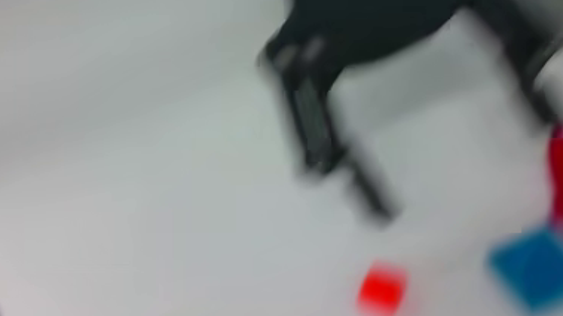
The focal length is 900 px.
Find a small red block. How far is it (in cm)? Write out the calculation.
Pixel: (383, 287)
Opposite edges: (362, 280), (403, 298)
Size in the image = sqrt((403 - 362)**2 + (298 - 280)**2) = 45 px
Physical size ~ 1.9 cm
Distance from the camera = focal length * physical size / size in the image = 900 * 1.9 / 45 = 38.0 cm
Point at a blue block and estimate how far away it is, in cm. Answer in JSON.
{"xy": [541, 270], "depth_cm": 37.3}
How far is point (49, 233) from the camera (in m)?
0.470
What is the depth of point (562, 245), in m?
0.379
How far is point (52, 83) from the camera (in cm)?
55.3
